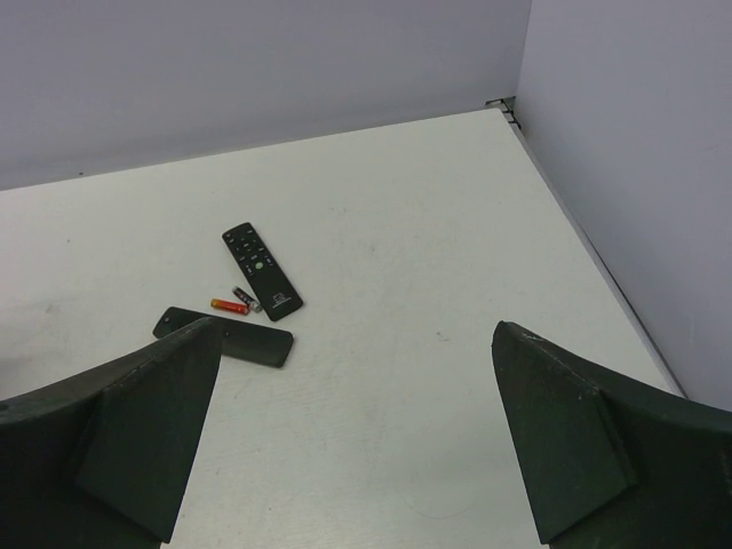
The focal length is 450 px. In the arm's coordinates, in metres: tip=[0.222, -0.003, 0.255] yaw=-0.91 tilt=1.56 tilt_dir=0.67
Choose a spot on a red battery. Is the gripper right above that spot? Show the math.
Red battery: pixel (230, 304)
Spot straight below the gripper: (398, 507)
Gap right in the image ~ -0.171 m
Gap up in the image ~ 0.200 m
Image right, in the arm's axes = (cos(yaw), sin(yaw)) = (cos(-0.91), sin(-0.91)) = (0.614, -0.790)
Image up, in the arm's axes = (-sin(yaw), cos(yaw)) = (0.790, 0.614)
Move = gap right * image right + gap up * image up = -0.171 * (0.614, -0.790) + 0.200 * (0.790, 0.614) = (0.053, 0.258) m
New position = tip + move = (0.222, -0.003) + (0.053, 0.258) = (0.275, 0.255) m
Length of the move = sqrt(0.053**2 + 0.258**2) = 0.263 m
Lined up (within 0.02 m)? 0.263 >= 0.02, so no
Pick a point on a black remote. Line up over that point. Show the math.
Black remote: pixel (261, 271)
Spot straight below the gripper: (398, 507)
Gap right in the image ~ -0.141 m
Gap up in the image ~ 0.239 m
Image right, in the arm's axes = (cos(yaw), sin(yaw)) = (cos(-0.91), sin(-0.91)) = (0.614, -0.790)
Image up, in the arm's axes = (-sin(yaw), cos(yaw)) = (0.790, 0.614)
Move = gap right * image right + gap up * image up = -0.141 * (0.614, -0.790) + 0.239 * (0.790, 0.614) = (0.102, 0.258) m
New position = tip + move = (0.222, -0.003) + (0.102, 0.258) = (0.324, 0.255) m
Length of the move = sqrt(0.102**2 + 0.258**2) = 0.277 m
Lined up before the move (within 0.02 m)? 0.277 >= 0.02, so no
